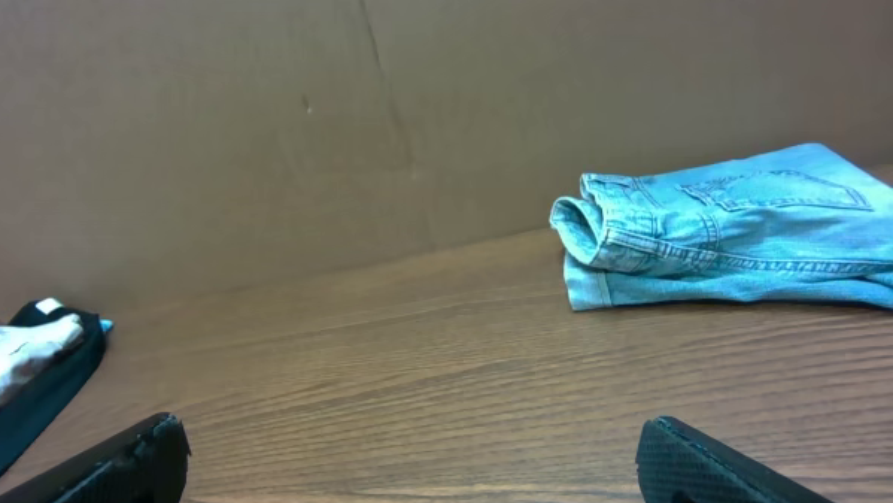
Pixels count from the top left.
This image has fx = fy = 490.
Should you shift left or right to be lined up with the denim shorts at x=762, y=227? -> right
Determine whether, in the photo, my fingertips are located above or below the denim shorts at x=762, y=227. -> below
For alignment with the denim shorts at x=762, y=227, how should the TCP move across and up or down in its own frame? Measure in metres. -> 0.279 to the right and 0.062 down
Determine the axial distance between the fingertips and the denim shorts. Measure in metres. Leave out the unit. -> 0.291
